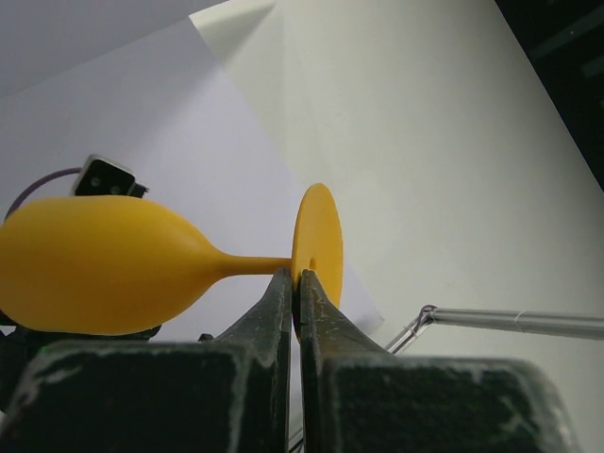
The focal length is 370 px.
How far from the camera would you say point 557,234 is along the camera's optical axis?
4.586ft

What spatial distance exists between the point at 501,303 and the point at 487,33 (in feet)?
3.430

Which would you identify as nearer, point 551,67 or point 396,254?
point 396,254

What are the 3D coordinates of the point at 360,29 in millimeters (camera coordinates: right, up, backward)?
(199, 673, -1237)

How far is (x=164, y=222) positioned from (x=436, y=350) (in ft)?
3.695

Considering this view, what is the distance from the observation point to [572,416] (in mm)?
1264

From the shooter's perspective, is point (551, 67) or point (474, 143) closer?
point (474, 143)

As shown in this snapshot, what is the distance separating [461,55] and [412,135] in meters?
0.431

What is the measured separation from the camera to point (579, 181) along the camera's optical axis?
1.491 meters

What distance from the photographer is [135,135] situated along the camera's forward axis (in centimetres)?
88.8

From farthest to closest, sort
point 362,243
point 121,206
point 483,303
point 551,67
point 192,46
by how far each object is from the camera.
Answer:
point 551,67, point 483,303, point 362,243, point 192,46, point 121,206

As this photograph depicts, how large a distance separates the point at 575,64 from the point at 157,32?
1642 millimetres

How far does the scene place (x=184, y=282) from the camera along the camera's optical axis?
16.7cm

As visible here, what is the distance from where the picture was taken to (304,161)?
42.82 inches

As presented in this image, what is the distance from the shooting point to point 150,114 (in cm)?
90.9

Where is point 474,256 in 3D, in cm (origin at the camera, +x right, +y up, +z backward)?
(59.0, -9.2, -125.3)

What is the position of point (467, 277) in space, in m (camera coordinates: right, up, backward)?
(0.557, -0.163, -1.230)

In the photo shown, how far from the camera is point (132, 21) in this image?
2.818ft

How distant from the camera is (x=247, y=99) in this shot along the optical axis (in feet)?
3.462

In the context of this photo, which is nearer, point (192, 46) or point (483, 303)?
point (192, 46)

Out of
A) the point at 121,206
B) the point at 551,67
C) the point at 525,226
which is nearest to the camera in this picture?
the point at 121,206

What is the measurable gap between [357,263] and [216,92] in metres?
0.622

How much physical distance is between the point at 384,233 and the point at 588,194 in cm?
99.4
